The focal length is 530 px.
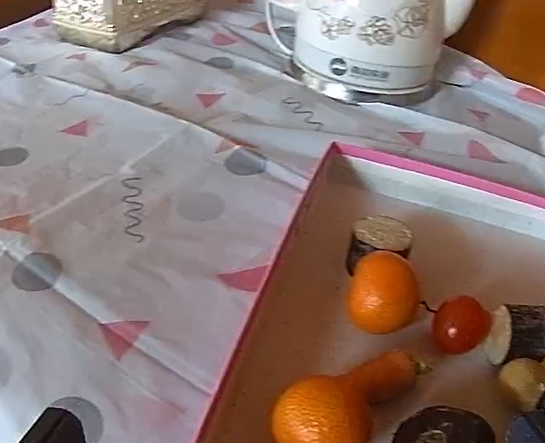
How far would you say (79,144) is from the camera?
1.283ft

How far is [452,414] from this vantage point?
194mm

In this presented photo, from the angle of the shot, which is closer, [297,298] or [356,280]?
[356,280]

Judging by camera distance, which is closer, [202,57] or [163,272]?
[163,272]

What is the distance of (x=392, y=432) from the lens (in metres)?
0.216

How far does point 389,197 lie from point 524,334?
6.07 inches

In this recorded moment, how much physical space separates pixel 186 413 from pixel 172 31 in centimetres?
50.7

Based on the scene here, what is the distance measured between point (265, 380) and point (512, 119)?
1.383 feet

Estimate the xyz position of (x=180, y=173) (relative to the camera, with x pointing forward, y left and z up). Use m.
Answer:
(0.368, 0.065, 0.034)

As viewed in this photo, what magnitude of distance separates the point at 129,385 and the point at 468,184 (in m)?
0.257

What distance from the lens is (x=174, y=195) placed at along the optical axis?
34.6 cm

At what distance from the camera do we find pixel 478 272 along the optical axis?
1.010 feet

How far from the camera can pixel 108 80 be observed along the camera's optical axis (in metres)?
0.489

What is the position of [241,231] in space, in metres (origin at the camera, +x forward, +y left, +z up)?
(0.324, 0.019, -0.006)

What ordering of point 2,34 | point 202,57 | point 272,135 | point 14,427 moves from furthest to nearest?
point 2,34 → point 202,57 → point 272,135 → point 14,427

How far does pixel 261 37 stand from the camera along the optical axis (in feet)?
1.959

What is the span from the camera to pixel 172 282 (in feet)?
0.924
